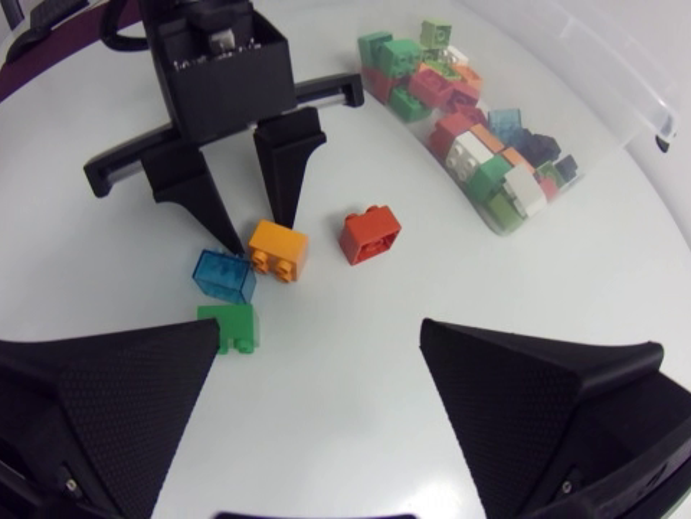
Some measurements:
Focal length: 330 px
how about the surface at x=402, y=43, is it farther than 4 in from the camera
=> yep
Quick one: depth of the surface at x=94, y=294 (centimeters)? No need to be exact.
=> 19 cm
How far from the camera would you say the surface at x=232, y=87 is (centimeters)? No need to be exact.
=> 9 cm
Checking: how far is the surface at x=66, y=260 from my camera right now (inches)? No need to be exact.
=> 8 in
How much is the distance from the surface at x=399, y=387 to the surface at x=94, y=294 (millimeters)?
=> 222 mm
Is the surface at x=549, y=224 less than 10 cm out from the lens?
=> nope
